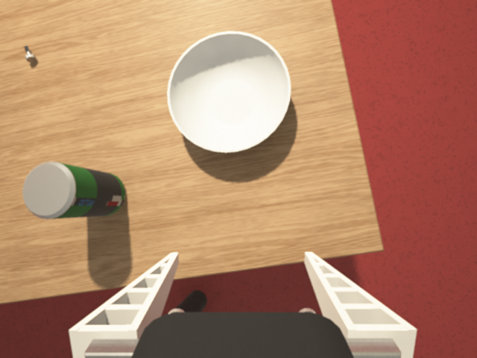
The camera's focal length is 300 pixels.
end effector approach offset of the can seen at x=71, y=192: 19 centimeters
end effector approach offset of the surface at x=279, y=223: 27 centimeters
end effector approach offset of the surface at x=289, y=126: 31 centimeters
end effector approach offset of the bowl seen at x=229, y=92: 33 centimeters
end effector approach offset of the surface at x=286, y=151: 30 centimeters
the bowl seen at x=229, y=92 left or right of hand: left
